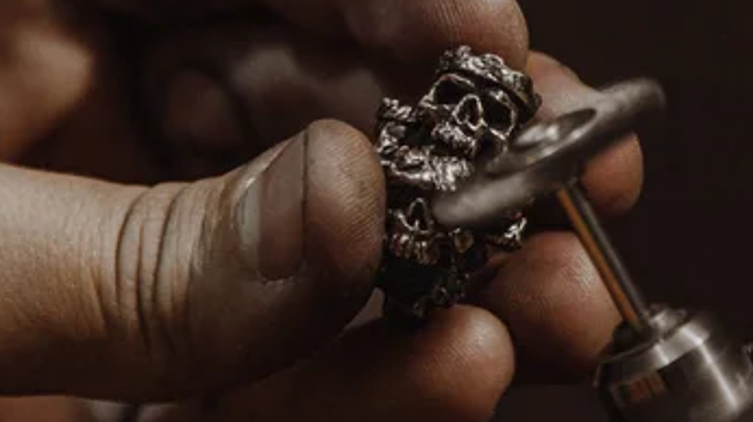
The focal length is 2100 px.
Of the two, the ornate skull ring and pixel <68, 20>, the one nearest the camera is the ornate skull ring.
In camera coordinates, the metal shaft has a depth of 7.2 inches.
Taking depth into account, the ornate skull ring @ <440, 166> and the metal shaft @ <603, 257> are 1.1 inches apart.
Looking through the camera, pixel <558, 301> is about 9.0 inches away.
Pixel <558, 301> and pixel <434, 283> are 0.9 inches apart.
